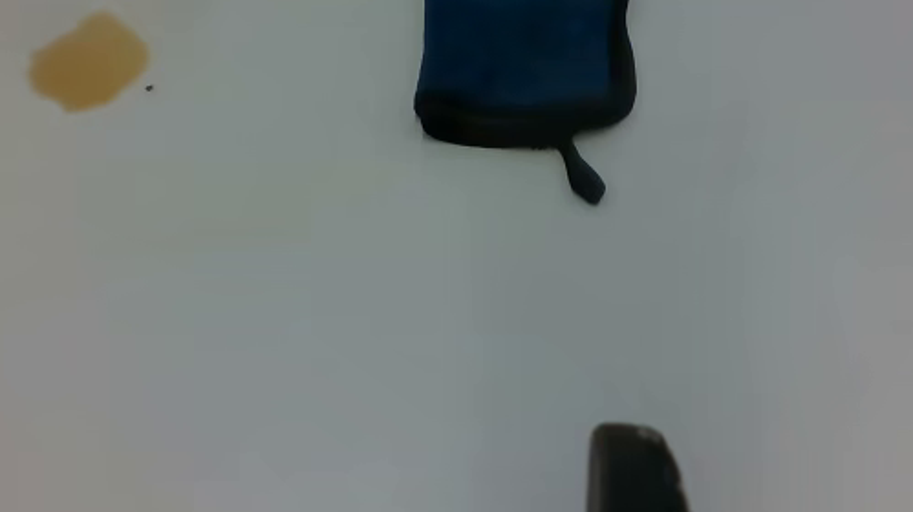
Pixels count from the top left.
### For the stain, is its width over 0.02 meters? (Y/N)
Y

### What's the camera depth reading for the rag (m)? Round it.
From the lens, the rag is about 0.58 meters away.

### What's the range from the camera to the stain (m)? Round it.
From where the picture was taken, the stain is about 0.60 meters away.

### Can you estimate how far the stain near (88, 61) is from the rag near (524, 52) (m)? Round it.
The real-world distance between the rag and the stain is approximately 0.23 meters.

